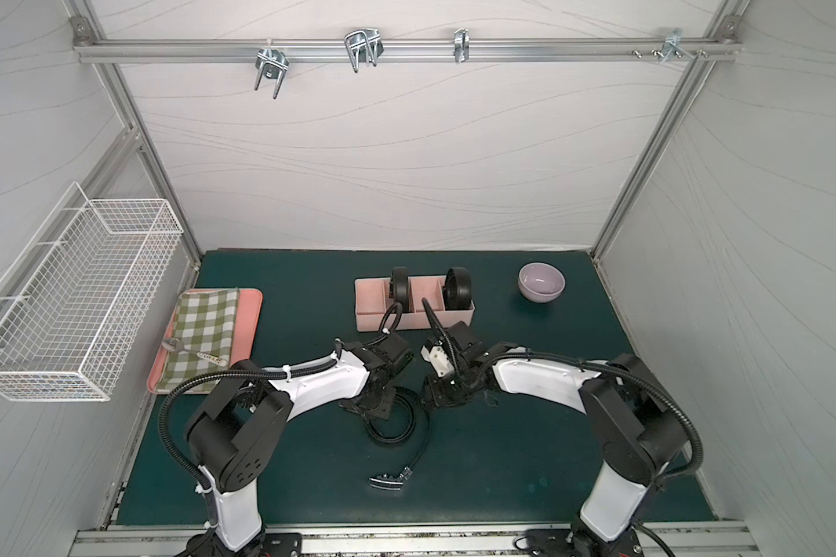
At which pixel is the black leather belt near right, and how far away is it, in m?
(398, 288), 0.985 m
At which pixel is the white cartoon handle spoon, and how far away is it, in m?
(172, 344), 1.001 m
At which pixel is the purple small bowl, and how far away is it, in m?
(538, 282), 1.138 m
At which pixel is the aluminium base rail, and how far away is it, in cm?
(112, 556), 76.1 cm
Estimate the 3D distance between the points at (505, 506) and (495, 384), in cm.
29.2
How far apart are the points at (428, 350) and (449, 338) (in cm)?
13.9
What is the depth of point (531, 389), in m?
0.623
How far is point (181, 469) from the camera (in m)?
0.495
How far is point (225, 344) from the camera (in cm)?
102.9
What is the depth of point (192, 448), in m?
0.507
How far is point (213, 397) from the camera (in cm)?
50.8
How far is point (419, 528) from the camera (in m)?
0.791
